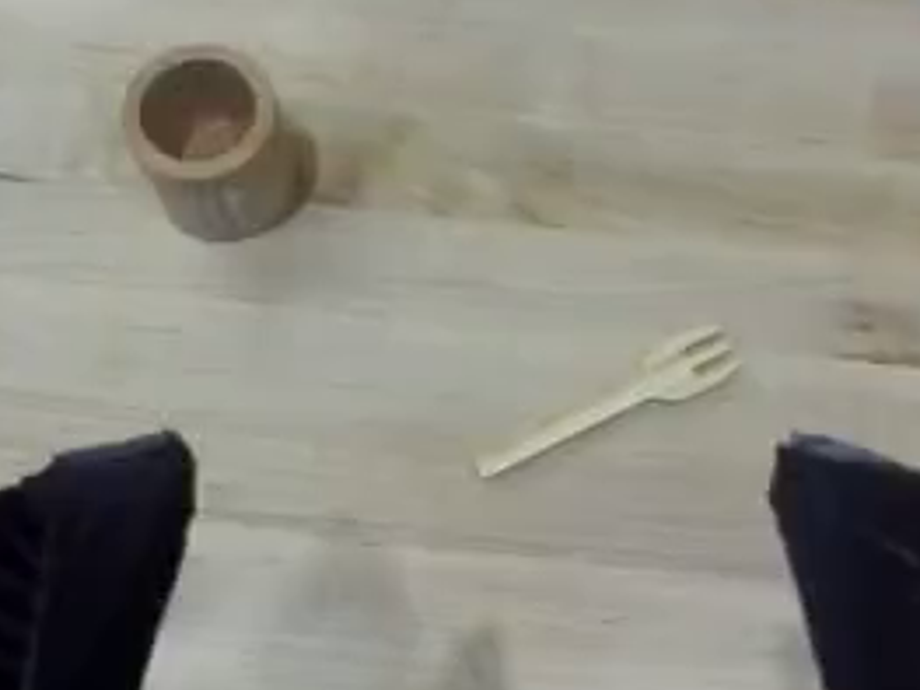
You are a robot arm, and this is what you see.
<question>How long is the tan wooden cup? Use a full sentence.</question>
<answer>Taking its longest dimension, the tan wooden cup measures about 0.079 metres.</answer>
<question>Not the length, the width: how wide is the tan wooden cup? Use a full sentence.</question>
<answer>The tan wooden cup measures 0.056 metres across.</answer>
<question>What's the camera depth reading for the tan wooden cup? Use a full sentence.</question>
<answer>Measured from the camera, the tan wooden cup is 0.511 metres away.</answer>
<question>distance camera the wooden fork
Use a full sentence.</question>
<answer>Measured from the camera, the wooden fork is 0.495 metres away.</answer>
